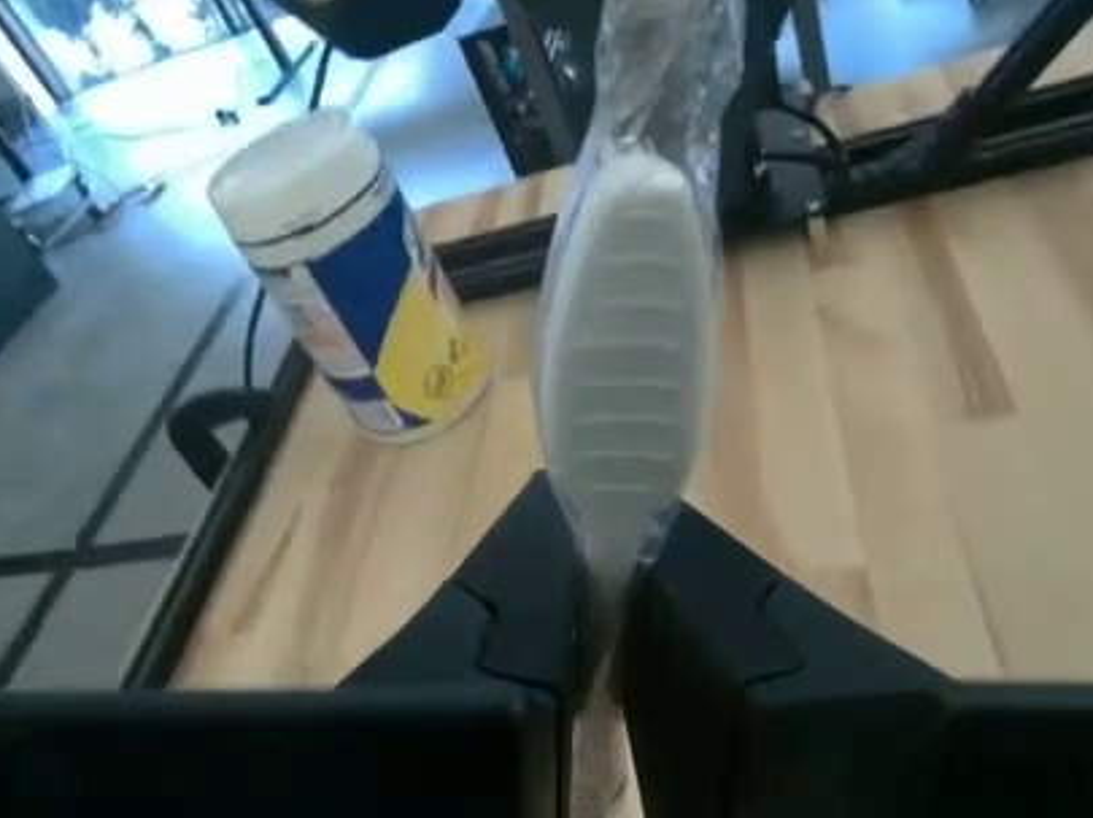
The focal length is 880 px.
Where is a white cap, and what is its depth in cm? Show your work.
Pixel: (300, 171)
Endpoints: (219, 213), (372, 137)
Apparent size = √((372 - 219)² + (213 - 137)²) = 171 px
Real size ≈ 9.9 cm
Depth = focal length · real size / apparent size = 880 · 9.9 / 171 = 50.9 cm
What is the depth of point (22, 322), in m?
3.387
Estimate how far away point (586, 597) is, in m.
0.081
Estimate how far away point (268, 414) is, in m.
0.675
